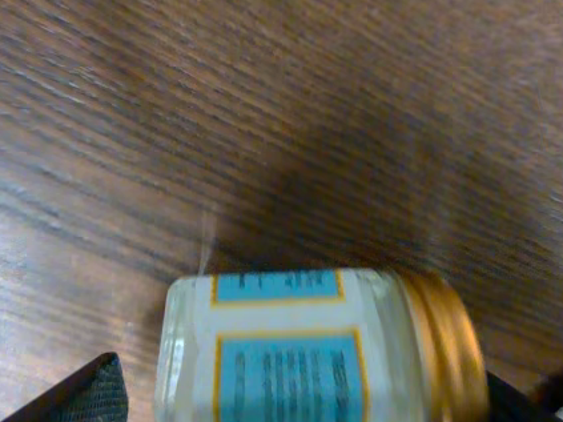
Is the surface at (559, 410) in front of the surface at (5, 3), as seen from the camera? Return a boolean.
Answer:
false
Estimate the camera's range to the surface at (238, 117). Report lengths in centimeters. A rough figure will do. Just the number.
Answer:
9
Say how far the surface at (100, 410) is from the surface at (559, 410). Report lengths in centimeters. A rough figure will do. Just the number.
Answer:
11
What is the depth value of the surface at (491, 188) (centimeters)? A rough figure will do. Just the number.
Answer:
10
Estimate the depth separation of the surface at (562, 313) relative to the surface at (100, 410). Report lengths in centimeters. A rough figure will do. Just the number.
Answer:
2
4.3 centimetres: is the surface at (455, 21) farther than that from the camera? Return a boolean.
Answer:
true
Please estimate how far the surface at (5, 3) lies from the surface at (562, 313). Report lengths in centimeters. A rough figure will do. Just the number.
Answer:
14
